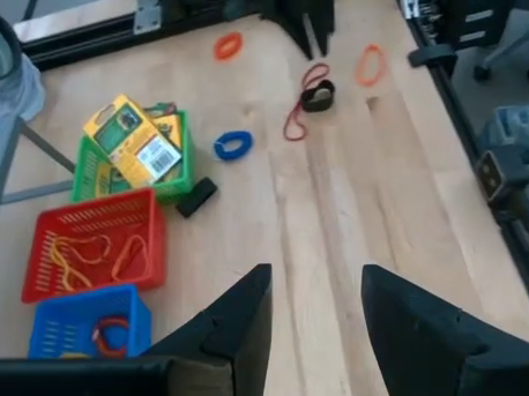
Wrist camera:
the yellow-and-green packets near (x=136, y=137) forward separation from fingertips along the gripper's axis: 0.36 m
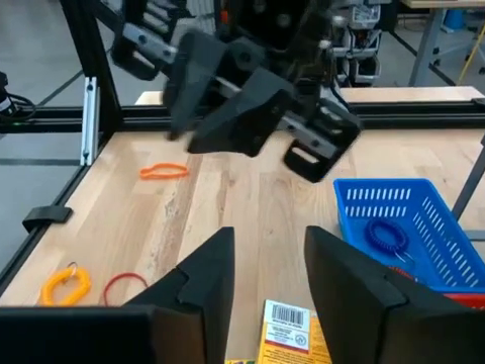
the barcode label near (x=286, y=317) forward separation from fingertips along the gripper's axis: 0.14 m
